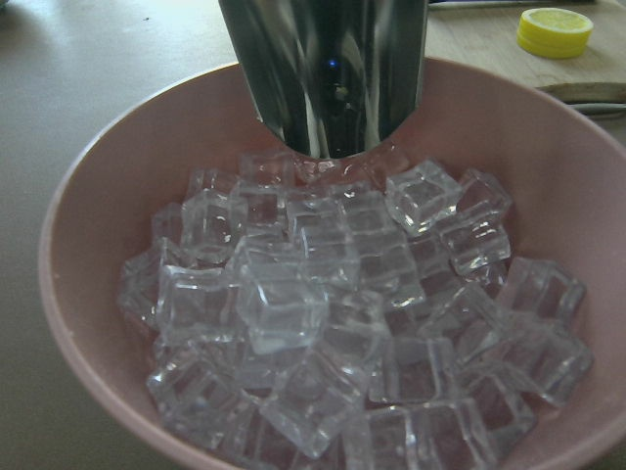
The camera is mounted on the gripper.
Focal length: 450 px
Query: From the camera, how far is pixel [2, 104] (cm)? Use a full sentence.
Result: The range from the camera to pixel [2, 104] is 37.9 centimetres.
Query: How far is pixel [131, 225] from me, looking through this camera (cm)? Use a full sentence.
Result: Looking through the camera, pixel [131, 225] is about 19.1 centimetres away.
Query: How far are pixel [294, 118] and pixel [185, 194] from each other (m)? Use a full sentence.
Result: A straight line from pixel [294, 118] to pixel [185, 194] would be 0.078 metres long.
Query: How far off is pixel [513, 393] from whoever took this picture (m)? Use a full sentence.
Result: Along the camera's viewing axis, pixel [513, 393] is 0.132 metres out.
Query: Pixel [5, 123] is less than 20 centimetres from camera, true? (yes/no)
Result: No.
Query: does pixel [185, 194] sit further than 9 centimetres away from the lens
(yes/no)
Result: Yes.
